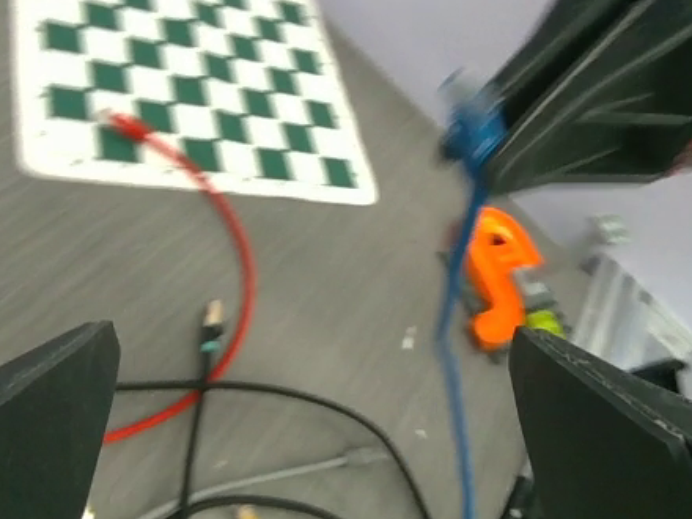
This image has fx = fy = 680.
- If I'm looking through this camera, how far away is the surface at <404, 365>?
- 61.3 cm
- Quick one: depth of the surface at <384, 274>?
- 65.7 cm
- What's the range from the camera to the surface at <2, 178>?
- 49.5 cm
